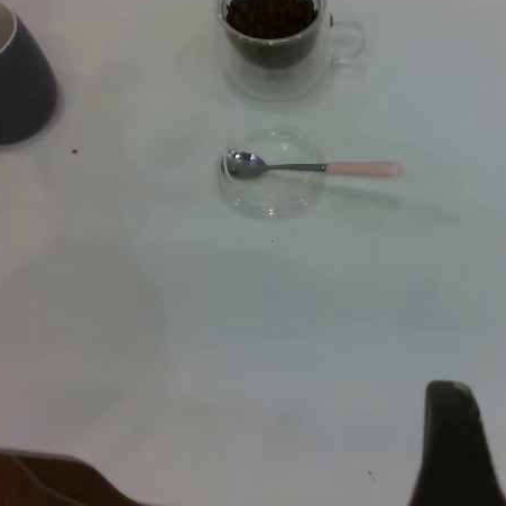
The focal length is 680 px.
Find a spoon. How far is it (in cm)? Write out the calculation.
Position in the image: (242, 164)
Edge pixels: (226, 165), (399, 165)
Span in pixels = 399 - 226 = 173 px
Real span: about 14.2 cm
Distance from the camera = focal length * real span / span in pixels = 680 * 14.2 / 173 = 55.8 cm
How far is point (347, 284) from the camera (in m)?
0.51
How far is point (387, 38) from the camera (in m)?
0.63
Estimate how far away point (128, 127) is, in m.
0.58
